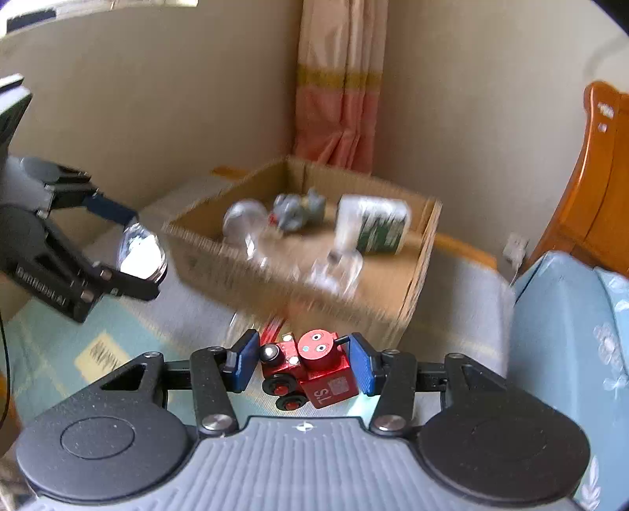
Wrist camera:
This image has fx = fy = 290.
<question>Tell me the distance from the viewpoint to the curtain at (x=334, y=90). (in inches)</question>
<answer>25.7 inches</answer>
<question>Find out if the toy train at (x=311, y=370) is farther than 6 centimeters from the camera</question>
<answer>Yep</answer>
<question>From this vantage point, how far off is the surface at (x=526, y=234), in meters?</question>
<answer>0.869 meters</answer>
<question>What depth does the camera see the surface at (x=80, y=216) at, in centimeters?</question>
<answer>37.4 centimeters</answer>
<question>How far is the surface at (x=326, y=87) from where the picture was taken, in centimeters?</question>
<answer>65.2 centimeters</answer>
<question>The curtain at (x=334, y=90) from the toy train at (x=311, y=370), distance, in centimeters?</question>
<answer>73.3 centimeters</answer>
